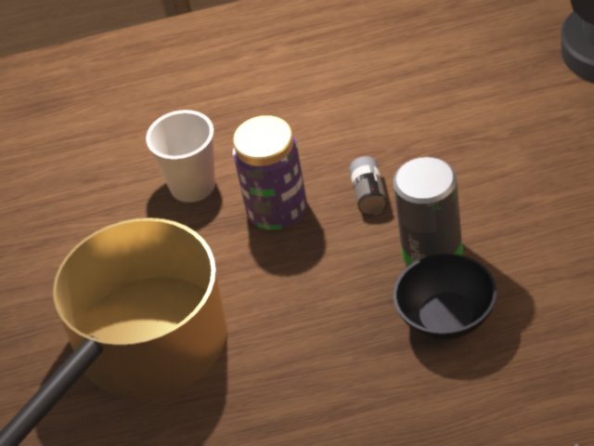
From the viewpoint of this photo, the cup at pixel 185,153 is 6.3ft away.
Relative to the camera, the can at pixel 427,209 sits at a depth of 5.6ft.
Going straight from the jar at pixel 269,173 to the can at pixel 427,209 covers 0.6ft.
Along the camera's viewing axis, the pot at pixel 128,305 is 5.9ft out.
